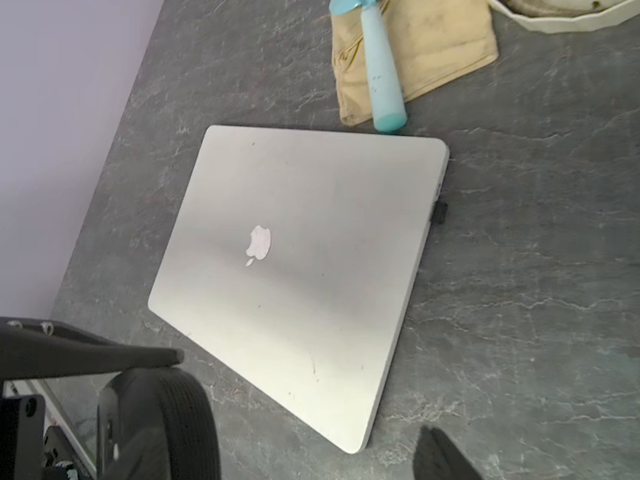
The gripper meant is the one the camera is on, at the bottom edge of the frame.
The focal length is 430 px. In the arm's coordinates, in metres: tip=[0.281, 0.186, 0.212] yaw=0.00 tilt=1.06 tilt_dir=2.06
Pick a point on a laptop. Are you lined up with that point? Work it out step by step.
Laptop: pixel (299, 273)
Where the gripper would land if it went straight down: (523, 435)
Offset right in the picture ≈ -0.145 m
Offset up in the picture ≈ 0.109 m
Picture right, in the arm's axes = (cos(yaw), sin(yaw)) = (cos(0.00), sin(0.00)) = (1.000, 0.000)
Picture up, in the arm's axes = (-sin(yaw), cos(yaw)) = (0.000, 1.000)
Move = offset right × picture right + offset up × picture up = -0.145 × (1.000, 0.000) + 0.109 × (0.000, 1.000) = (-0.145, 0.109) m
Target = tip + move = (0.281, 0.186) + (-0.145, 0.109) = (0.136, 0.295) m
Distance to move = √((-0.145)² + 0.109²) = 0.181 m
Lined up (within 0.02 m)? 0.181 ≥ 0.02, so no
